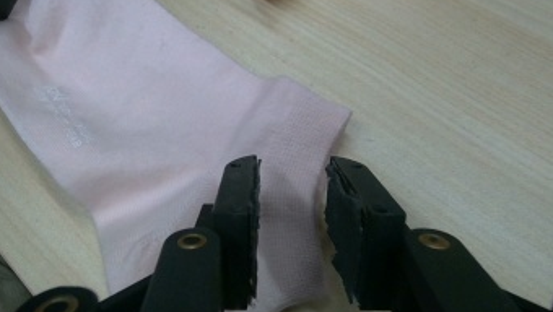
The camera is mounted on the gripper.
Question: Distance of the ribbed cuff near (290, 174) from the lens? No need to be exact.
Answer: approx. 10 cm

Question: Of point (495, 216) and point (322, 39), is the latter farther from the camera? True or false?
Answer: true

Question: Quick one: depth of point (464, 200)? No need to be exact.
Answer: approx. 12 cm

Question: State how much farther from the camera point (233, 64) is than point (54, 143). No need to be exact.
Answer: approx. 3 cm

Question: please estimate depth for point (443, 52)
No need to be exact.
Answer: approx. 14 cm

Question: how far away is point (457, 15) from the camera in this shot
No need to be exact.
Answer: approx. 14 cm

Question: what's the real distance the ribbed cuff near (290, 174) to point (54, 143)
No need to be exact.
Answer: approx. 8 cm

